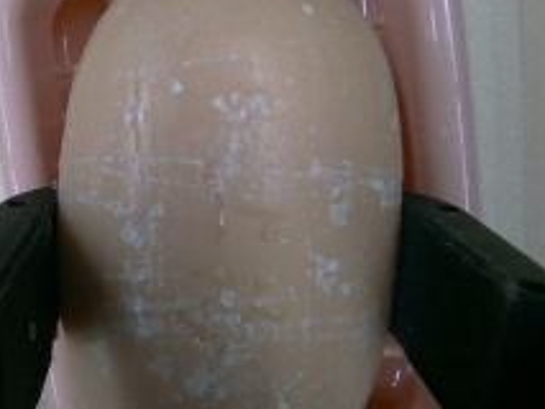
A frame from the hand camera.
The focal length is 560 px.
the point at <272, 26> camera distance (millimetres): 77
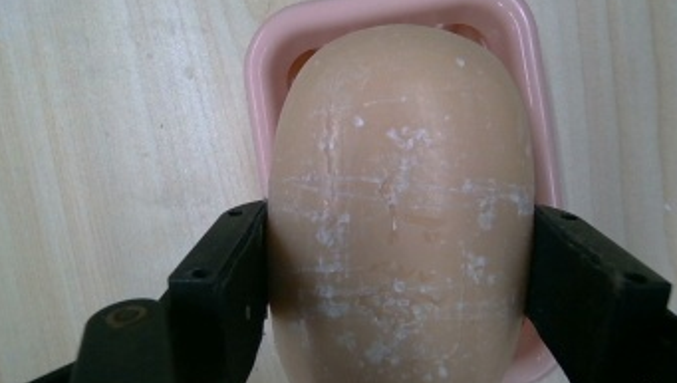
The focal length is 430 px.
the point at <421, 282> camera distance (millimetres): 76
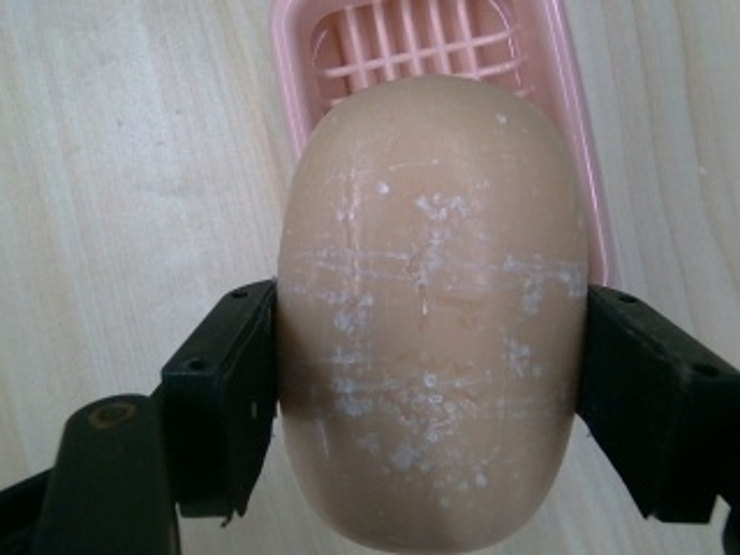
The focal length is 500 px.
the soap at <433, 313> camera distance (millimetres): 76
